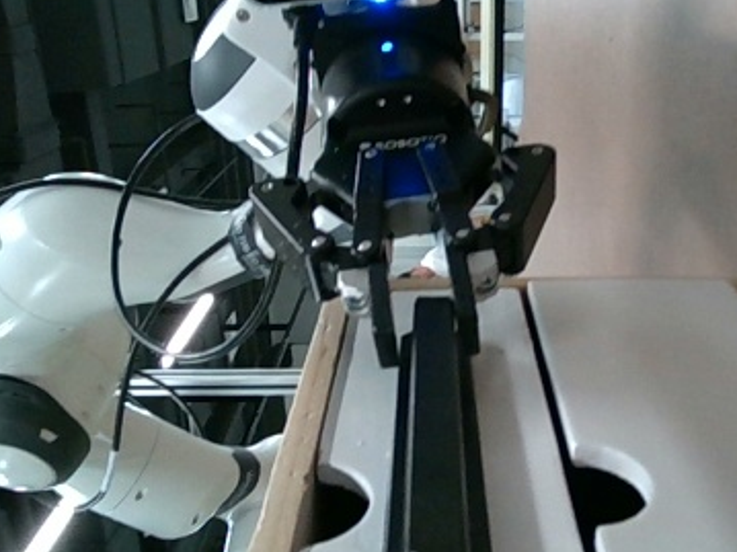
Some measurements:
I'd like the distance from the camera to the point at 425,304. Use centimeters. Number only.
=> 29.3
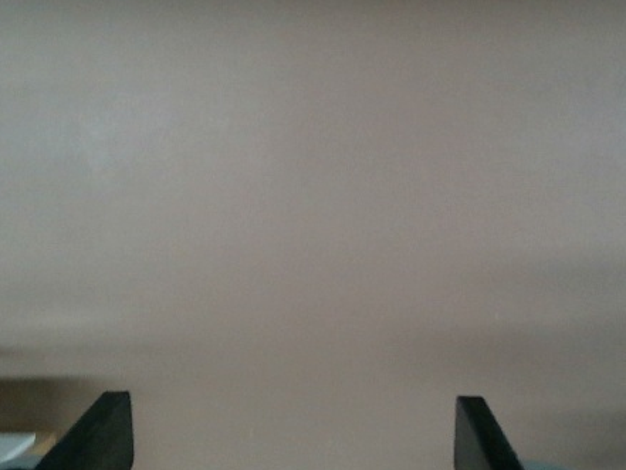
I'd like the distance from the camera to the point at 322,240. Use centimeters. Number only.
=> 53.1
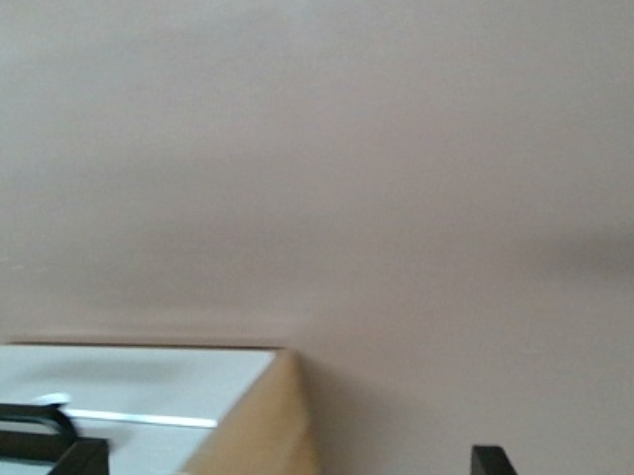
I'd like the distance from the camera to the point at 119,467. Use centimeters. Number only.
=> 40.9
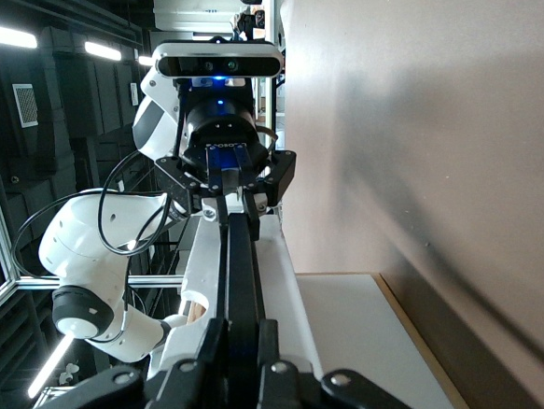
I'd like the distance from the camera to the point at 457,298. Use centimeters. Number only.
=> 27.1
